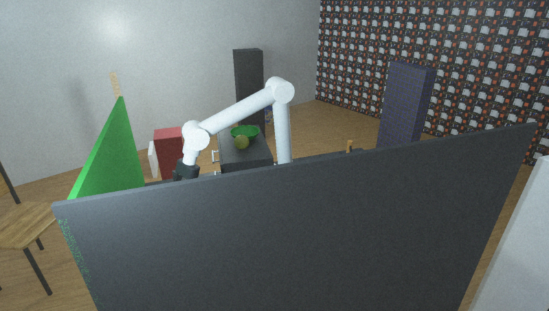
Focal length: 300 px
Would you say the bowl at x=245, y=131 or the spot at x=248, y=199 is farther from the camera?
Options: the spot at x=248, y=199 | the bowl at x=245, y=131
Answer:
the bowl at x=245, y=131
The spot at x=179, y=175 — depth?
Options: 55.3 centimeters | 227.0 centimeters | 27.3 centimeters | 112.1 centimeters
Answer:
112.1 centimeters
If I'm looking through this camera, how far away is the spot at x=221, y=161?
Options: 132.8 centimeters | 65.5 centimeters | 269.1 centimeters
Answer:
132.8 centimeters
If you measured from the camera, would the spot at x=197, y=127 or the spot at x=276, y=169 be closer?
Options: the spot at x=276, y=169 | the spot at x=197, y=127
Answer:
the spot at x=276, y=169
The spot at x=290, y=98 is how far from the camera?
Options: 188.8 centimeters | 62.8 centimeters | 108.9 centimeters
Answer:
108.9 centimeters
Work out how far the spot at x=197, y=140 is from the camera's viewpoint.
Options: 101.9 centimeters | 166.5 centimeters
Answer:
101.9 centimeters
